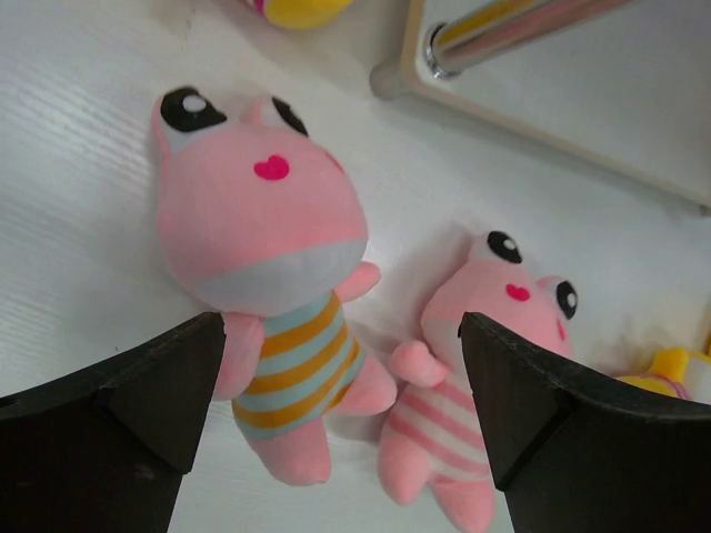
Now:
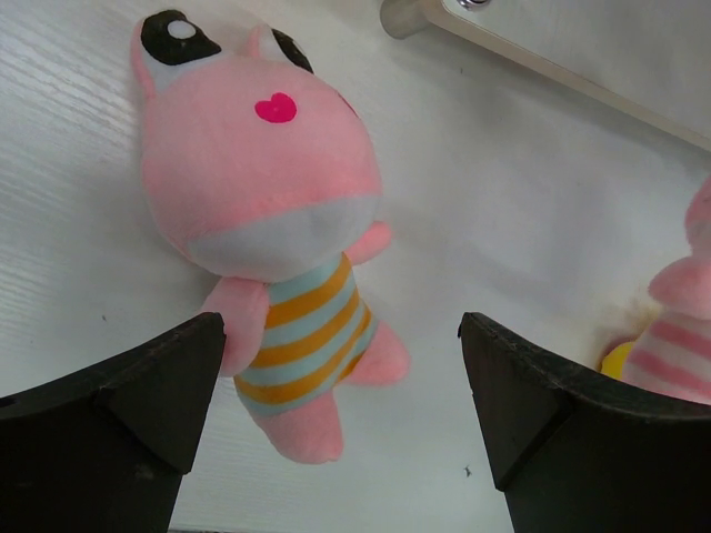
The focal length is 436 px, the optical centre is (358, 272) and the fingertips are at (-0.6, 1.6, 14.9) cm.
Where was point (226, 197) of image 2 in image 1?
[227, 243]
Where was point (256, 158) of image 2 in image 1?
[253, 210]
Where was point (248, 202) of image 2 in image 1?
[246, 247]
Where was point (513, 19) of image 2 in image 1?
[484, 87]
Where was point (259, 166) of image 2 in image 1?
[256, 216]
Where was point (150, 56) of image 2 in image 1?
[167, 124]
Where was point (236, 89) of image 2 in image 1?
[237, 152]
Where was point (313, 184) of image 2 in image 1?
[304, 232]
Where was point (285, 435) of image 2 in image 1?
[277, 458]
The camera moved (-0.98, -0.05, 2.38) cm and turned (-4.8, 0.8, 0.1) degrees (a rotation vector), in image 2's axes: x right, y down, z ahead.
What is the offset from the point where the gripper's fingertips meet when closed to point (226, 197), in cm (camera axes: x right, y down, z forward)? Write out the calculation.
Match in image 1: (227, 243)
Lens distortion: small
Without the rotation = (227, 243) rotated by (4.8, -0.8, -0.1) degrees = (219, 206)
Parallax in y = 206 − 197 = 9 px, too small to triangulate
Depth by eye ≈ 15.3 cm
Right of the camera = (x − centre x) × depth / focal length = (226 − 358) × 15.3 / 436 = -4.6 cm
Down from the camera = (y − centre y) × depth / focal length = (197 − 272) × 15.3 / 436 = -2.6 cm
Offset = (right, down, depth) − fingertips = (-4.6, -2.6, 15.3) − (-0.6, 1.6, 14.9) = (-4.0, -4.2, 0.4) cm
Between the fingers? no
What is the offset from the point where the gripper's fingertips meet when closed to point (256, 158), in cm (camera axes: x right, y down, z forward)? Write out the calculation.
Match in image 1: (253, 210)
Lens distortion: small
Without the rotation = (253, 210) rotated by (4.8, -0.8, -0.1) degrees = (245, 172)
Parallax in y = 172 − 158 = 14 px
Pixels from centre = 172 − 272 = -100 px
Depth = (focal length × move down − pixels from centre × move ahead) / parallax = (436 × (-0.05) − (-100) × 2.38) / 14 = (-21.8 − (-238)) / 14 = 216.2 / 14 = 15.4 cm
Right of the camera = (x − centre x) × depth / focal length = (256 − 358) × 15.4 / 436 = -3.6 cm
Down from the camera = (y − centre y) × depth / focal length = (158 − 272) × 15.4 / 436 = -4.0 cm
Offset = (right, down, depth) − fingertips = (-3.6, -4.0, 15.4) − (-0.6, 1.6, 14.9) = (-3.0, -5.6, 0.5) cm
Between the fingers? no
